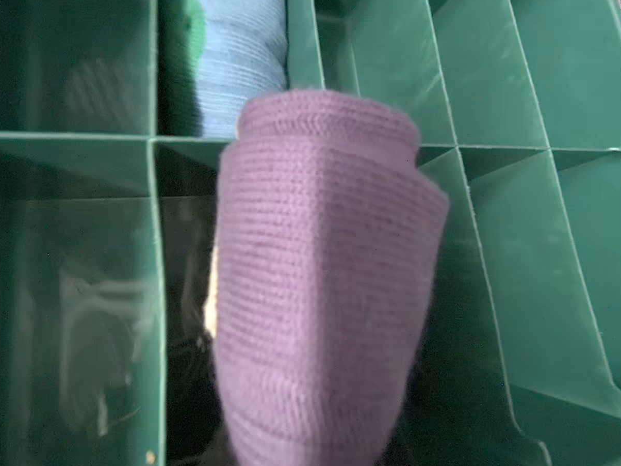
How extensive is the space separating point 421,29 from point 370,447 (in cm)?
16.0

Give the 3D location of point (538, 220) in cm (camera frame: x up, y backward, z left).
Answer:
(0.6, -16.7, -10.9)

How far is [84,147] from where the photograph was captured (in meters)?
0.089

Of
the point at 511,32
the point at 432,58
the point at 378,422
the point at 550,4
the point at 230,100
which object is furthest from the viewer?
the point at 550,4

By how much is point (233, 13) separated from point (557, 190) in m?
0.159

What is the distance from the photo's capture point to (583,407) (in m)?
0.152

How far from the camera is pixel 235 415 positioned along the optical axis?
0.217 ft

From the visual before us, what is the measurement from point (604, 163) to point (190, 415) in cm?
23.9

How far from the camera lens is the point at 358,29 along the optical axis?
0.204m

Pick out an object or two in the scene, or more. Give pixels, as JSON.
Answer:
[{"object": "rolled purple sock", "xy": [325, 246]}]

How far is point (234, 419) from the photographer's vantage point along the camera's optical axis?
0.067 metres

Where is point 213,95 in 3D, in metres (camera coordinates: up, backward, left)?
(0.047, -0.123, 0.036)

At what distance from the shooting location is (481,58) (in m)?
0.187

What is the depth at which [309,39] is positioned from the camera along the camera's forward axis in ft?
0.424

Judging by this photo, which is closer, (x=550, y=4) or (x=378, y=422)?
(x=378, y=422)

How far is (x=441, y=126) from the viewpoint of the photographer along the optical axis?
0.147m

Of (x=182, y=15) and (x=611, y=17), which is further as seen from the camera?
(x=611, y=17)

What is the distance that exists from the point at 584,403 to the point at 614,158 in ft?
0.391
